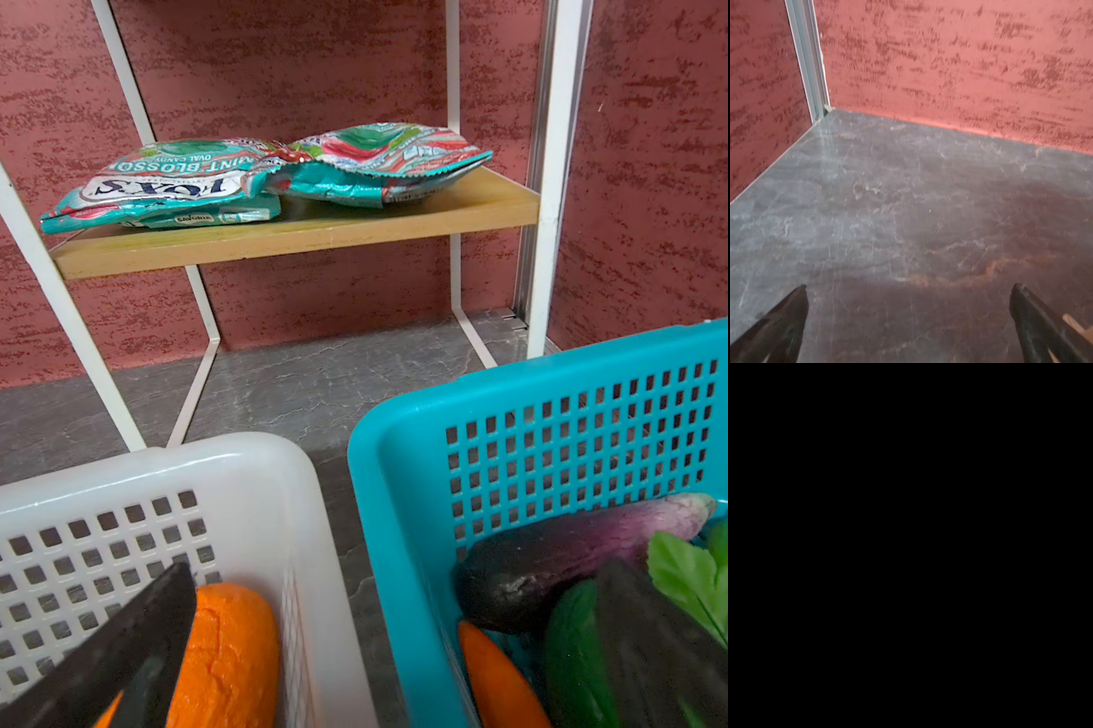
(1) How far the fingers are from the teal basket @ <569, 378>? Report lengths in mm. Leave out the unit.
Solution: 154
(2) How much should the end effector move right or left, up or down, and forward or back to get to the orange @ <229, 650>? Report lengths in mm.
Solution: left 57, down 71, forward 27
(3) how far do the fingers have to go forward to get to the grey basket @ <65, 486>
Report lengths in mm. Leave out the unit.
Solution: 65
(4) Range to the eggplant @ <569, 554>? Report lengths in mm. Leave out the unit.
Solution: 196
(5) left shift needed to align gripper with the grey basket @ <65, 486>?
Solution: Yes
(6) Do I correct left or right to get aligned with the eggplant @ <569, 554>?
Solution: right
